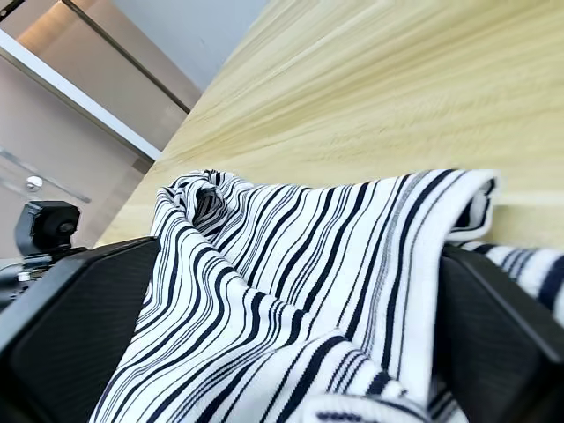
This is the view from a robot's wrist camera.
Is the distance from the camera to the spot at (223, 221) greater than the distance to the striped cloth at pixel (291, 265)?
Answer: yes
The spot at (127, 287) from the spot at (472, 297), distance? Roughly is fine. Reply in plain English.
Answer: Straight-line distance, the spot at (127, 287) to the spot at (472, 297): 92 mm.
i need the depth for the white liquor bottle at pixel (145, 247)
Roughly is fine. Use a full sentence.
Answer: No white liquor bottle in view, so I can't say.
